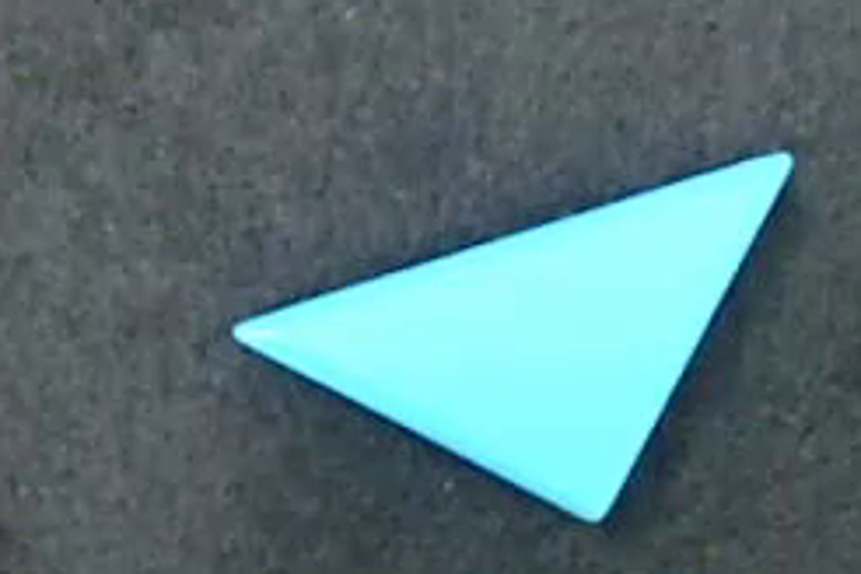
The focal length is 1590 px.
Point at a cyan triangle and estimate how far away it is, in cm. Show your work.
Position in the image: (537, 334)
Opposite edges: (510, 236), (600, 519)
Size in the image = sqrt((600 - 510)^2 + (519 - 236)^2) = 297 px
Real size ≈ 2.5 cm
Distance from the camera = focal length * real size / size in the image = 1590 * 2.5 / 297 = 13.4 cm
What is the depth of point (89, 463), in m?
0.141
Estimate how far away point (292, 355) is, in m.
0.136
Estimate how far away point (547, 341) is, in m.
0.134
